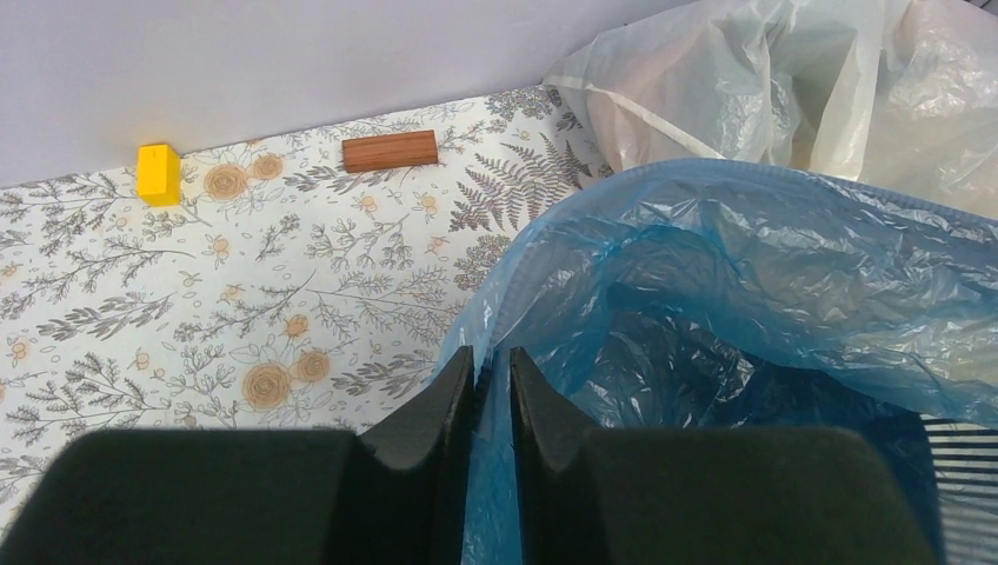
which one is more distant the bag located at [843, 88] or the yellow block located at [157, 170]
The yellow block is more distant.
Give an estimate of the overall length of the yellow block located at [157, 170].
around 5.5 centimetres
